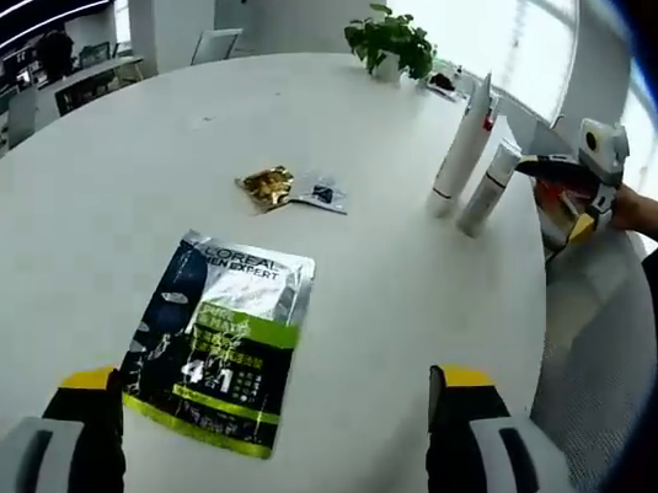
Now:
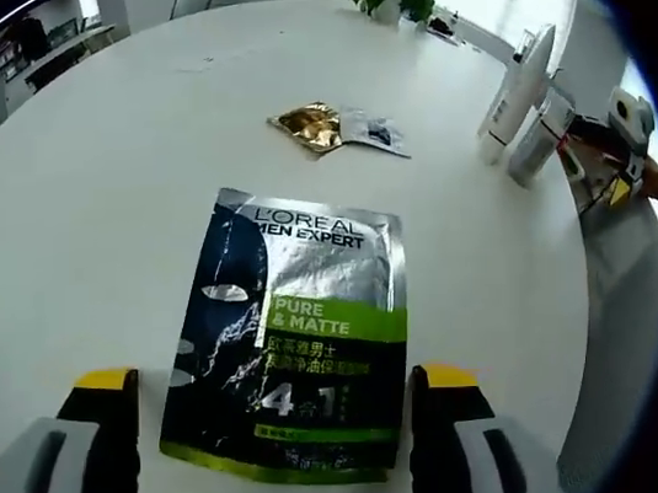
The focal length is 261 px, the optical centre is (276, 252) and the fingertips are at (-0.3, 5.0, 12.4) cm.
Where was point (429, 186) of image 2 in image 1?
[356, 237]
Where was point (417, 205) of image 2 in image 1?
[341, 252]
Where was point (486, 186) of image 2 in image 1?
[424, 236]
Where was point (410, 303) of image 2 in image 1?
[307, 323]
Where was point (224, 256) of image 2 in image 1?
[178, 275]
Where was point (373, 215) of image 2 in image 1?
[293, 258]
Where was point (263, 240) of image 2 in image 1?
[206, 268]
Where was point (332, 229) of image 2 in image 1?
[257, 265]
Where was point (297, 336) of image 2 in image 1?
[214, 331]
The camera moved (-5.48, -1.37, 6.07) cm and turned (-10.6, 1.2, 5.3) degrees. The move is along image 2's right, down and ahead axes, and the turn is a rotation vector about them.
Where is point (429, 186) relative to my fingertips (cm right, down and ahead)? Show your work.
In image 1: (356, 237)
Lens distortion: too large to triangulate
Depth: about 17.8 cm
Right of the camera: about 12.3 cm
Down from the camera: about -5.3 cm
Offset = (right, down, depth) - fingertips = (12.3, -5.3, 17.8) - (-0.3, 5.0, 12.4) = (12.6, -10.3, 5.4) cm
Is that point where the fingertips would close? no
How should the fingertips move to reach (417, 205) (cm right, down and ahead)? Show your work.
In image 1: (341, 252)
Lens distortion: too large to triangulate
Depth: about 16.8 cm
Right of the camera: about 10.3 cm
Down from the camera: about -3.4 cm
Offset = (right, down, depth) - fingertips = (10.3, -3.4, 16.8) - (-0.3, 5.0, 12.4) = (10.6, -8.4, 4.4) cm
Is that point where the fingertips would close? no
